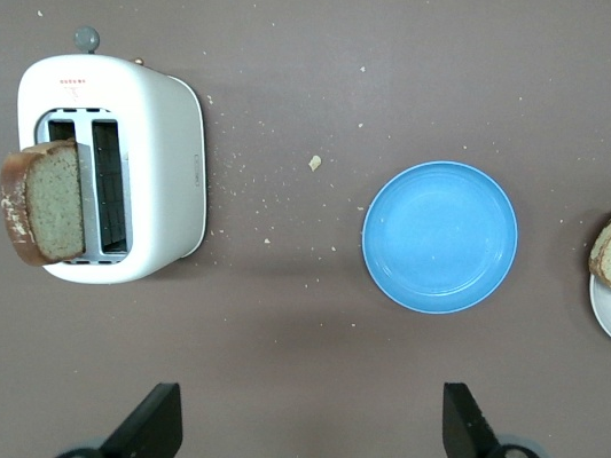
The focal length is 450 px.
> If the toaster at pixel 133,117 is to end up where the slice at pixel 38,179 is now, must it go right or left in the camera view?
left
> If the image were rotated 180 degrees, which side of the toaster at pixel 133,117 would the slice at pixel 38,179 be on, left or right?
right
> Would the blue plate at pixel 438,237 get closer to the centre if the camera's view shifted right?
yes
